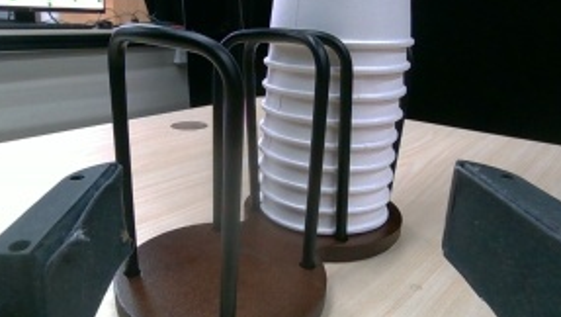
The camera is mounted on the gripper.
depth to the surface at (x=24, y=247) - 6cm
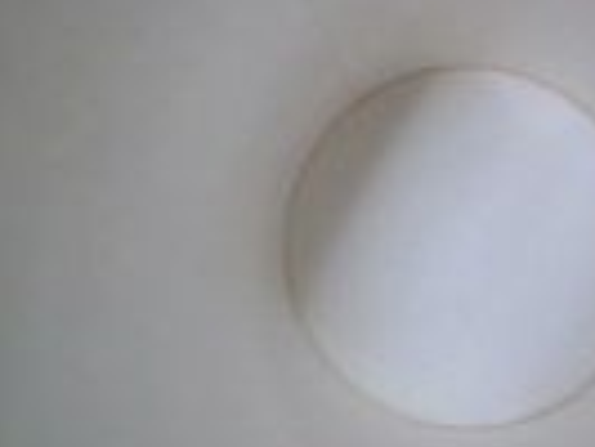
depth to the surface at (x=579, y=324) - 16cm
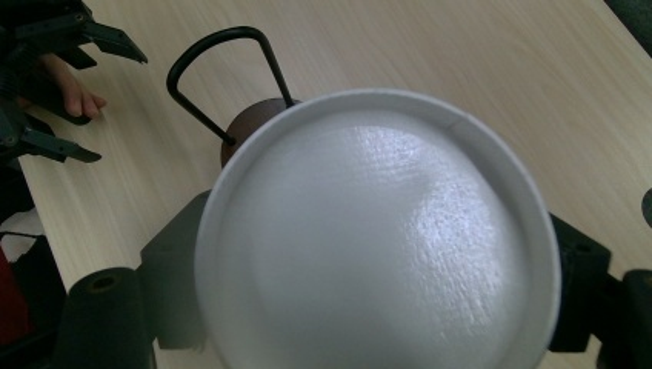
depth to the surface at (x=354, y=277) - 7cm
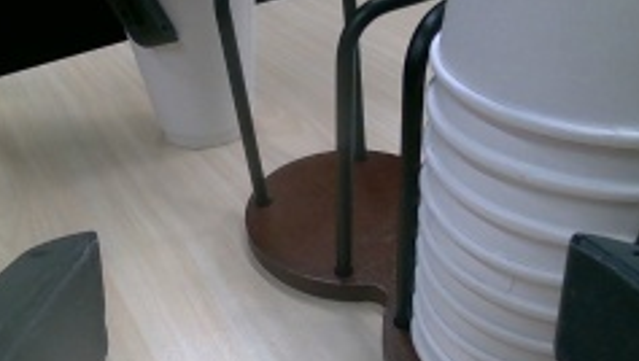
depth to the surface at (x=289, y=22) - 53cm
